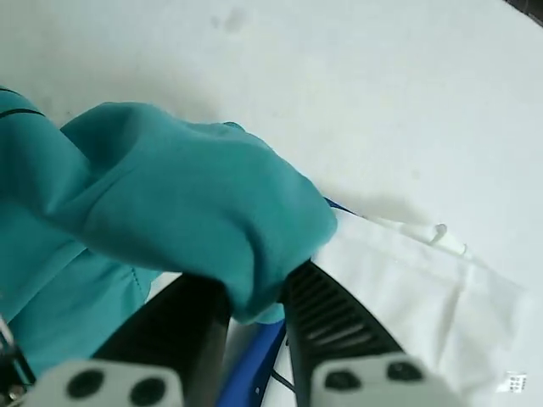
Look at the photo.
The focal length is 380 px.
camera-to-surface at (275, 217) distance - 12.6cm
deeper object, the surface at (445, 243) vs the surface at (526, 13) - the surface at (526, 13)
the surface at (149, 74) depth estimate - 24.1cm
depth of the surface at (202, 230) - 12.2cm
